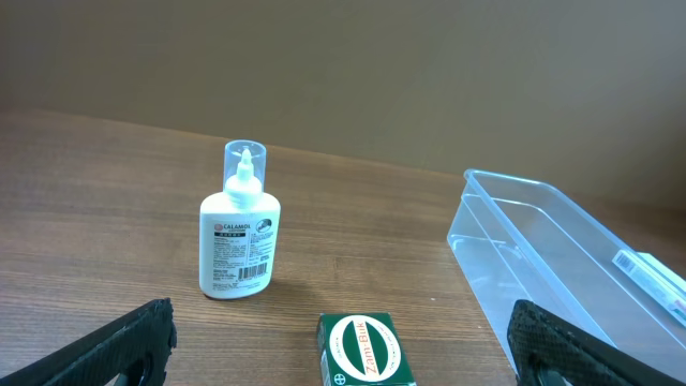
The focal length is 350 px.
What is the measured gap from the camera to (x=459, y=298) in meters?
0.377

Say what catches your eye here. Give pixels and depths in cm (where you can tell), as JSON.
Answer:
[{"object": "clear cap", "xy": [230, 164]}, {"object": "green Zam-Buk box", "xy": [364, 349], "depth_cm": 26.4}]

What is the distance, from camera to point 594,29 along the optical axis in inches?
22.09

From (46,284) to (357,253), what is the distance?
28.9cm

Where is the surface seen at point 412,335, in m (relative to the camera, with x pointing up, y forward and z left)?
(-0.130, 0.319, -0.063)

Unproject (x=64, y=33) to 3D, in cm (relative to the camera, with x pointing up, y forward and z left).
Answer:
(23.1, 49.7, 40.2)

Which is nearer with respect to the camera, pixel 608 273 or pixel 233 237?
pixel 233 237

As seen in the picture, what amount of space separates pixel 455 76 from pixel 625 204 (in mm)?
503

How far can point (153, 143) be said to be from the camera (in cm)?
53.0

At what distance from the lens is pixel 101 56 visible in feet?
1.691

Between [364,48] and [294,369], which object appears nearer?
[294,369]

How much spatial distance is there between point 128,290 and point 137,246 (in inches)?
2.31

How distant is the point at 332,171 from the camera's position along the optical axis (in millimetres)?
578

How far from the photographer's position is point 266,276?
31.7 centimetres

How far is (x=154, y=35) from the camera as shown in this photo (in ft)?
1.669

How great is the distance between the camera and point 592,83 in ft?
1.993

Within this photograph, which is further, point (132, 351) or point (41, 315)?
point (41, 315)

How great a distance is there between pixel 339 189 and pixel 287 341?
0.910 ft
